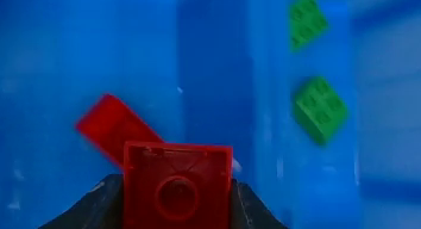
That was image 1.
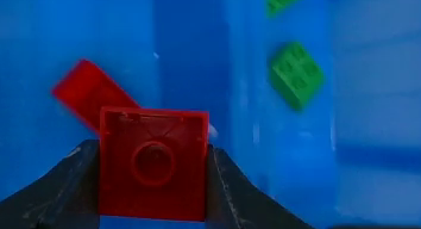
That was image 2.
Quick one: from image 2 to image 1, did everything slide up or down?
Down.

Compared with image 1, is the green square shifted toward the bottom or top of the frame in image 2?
Top.

